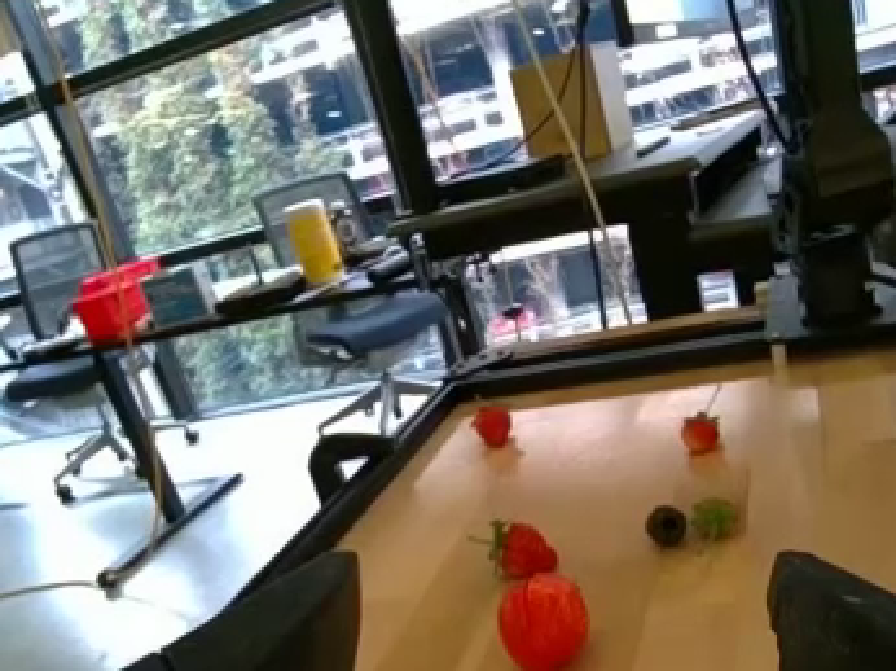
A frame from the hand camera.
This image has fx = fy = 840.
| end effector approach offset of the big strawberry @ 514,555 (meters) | 0.35 |
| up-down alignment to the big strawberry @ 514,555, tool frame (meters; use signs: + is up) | -0.17 |
